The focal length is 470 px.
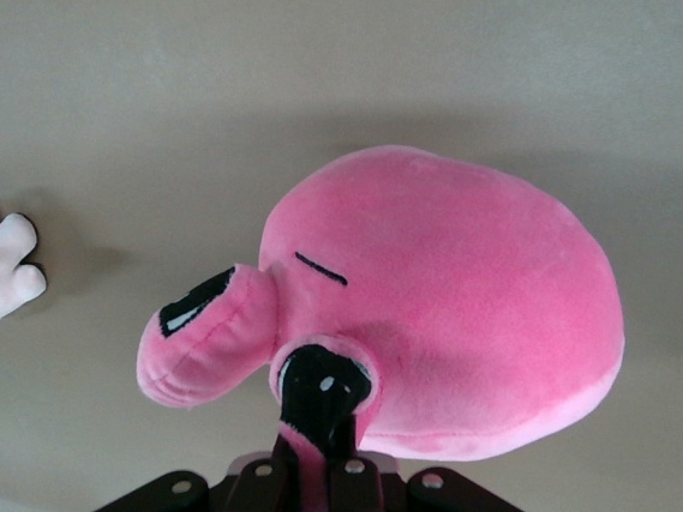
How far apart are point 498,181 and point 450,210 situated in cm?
3.4

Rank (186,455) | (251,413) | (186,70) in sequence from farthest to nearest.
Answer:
(186,455) → (251,413) → (186,70)

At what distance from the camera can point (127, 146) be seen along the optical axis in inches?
17.13

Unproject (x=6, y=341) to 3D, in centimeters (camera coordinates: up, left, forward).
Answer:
(-10.6, 41.5, 57.7)

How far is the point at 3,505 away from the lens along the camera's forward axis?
0.701m

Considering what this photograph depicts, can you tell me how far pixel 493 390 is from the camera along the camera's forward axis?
158 millimetres

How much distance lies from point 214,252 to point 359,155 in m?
0.274

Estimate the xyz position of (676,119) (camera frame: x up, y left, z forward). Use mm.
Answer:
(91, -223, 303)

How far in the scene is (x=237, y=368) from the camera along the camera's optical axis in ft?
0.548

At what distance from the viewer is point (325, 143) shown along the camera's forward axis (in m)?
0.378

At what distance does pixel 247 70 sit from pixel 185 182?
119mm

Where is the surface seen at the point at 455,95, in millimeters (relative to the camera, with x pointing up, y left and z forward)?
(117, -83, 338)

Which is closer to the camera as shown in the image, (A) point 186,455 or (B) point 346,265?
(B) point 346,265

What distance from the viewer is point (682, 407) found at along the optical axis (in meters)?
0.360

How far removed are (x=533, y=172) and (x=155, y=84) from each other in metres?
0.323

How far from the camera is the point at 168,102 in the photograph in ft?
1.339

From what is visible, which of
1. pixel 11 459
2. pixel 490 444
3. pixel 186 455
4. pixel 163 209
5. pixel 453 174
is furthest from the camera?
pixel 11 459

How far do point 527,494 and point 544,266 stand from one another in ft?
1.158

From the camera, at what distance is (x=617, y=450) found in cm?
38.7

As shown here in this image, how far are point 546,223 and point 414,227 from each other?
5.5cm

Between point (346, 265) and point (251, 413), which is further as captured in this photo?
point (251, 413)

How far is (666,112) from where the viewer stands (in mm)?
303
